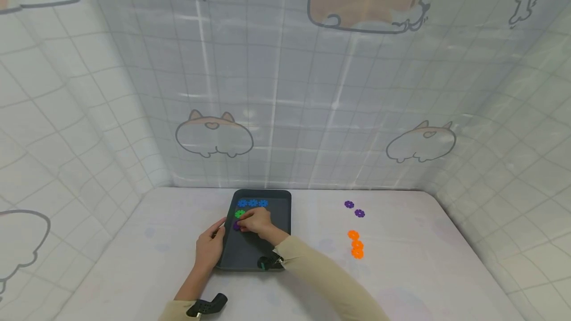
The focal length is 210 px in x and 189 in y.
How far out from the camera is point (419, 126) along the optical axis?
58.6cm

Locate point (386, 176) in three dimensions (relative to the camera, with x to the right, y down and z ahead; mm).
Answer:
(328, 61, 728)

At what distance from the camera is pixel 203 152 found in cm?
61.4

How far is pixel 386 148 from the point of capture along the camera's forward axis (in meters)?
0.641

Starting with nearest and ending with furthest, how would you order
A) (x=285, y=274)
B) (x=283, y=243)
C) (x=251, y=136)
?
(x=283, y=243)
(x=285, y=274)
(x=251, y=136)

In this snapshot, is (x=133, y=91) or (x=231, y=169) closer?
(x=133, y=91)

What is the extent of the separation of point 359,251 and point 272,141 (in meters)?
0.417

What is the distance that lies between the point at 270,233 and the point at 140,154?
0.465 m

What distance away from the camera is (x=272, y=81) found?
483mm

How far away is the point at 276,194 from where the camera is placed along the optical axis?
0.689 m

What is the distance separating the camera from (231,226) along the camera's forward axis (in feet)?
2.008

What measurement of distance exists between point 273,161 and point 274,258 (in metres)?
0.308

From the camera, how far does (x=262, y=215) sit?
56.6 centimetres

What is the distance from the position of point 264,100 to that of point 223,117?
0.118 m

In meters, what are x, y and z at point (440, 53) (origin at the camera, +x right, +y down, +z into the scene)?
(0.324, -0.261, 0.457)

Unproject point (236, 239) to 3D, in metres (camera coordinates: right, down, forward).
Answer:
(-0.160, 0.243, 0.579)

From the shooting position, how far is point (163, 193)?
71.5 centimetres

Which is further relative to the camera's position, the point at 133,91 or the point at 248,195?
the point at 248,195

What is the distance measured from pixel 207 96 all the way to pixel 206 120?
74 mm

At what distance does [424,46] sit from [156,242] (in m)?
0.842

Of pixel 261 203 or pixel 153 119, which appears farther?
pixel 261 203

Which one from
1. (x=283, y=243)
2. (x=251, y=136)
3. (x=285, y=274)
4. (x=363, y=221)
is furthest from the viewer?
(x=363, y=221)

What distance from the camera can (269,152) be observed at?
0.629 m
